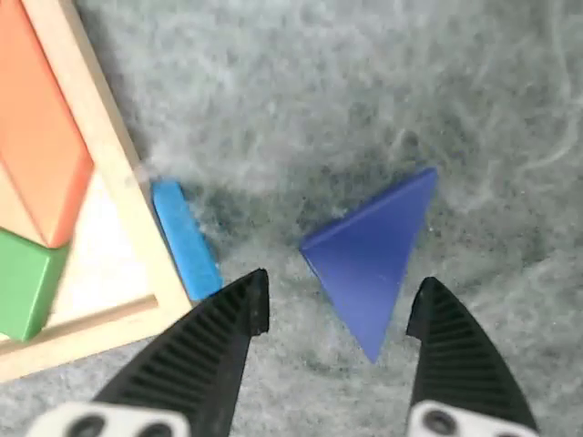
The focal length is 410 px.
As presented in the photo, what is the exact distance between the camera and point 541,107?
122 mm

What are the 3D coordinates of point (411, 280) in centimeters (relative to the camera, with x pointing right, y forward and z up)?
(3.7, 13.8, -2.1)

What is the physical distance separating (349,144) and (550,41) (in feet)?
0.209

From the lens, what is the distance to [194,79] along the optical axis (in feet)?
0.413

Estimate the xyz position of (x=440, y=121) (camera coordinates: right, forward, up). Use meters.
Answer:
(0.043, 0.125, 0.030)

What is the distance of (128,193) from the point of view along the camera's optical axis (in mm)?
127

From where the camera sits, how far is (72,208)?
0.131 m

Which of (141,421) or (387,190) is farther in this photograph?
(387,190)

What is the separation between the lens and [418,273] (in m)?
0.137

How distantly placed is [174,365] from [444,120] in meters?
0.100

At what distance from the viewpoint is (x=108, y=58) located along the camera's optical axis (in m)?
0.126

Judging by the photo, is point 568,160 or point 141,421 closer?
point 141,421

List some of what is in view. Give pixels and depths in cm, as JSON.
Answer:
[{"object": "dark blue triangle", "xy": [373, 250], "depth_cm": 13.1}]

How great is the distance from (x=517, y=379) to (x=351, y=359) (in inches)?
2.31

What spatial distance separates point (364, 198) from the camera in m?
0.132

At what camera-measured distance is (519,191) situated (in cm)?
12.9

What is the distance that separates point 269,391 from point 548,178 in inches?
4.68

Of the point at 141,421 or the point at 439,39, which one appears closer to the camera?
the point at 141,421
